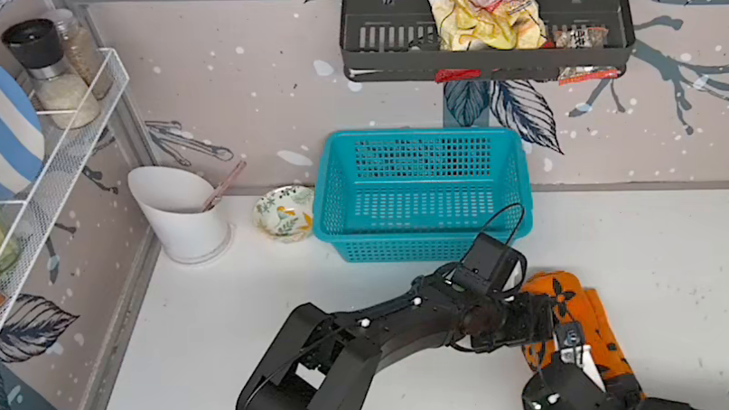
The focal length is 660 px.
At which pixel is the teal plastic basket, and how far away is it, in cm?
(381, 195), 123.5 cm
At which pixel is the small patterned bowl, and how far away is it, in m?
(286, 214), 1.187 m
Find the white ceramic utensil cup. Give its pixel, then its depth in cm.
(182, 207), 110.8 cm
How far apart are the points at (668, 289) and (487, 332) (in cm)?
38.1
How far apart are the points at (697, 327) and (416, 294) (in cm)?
54.5
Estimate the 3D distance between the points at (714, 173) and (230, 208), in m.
0.909
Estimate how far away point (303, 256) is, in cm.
113.7
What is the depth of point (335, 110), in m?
1.172
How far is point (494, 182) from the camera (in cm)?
123.5
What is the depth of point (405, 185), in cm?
124.0
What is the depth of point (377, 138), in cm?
119.5
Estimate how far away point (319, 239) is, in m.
1.045
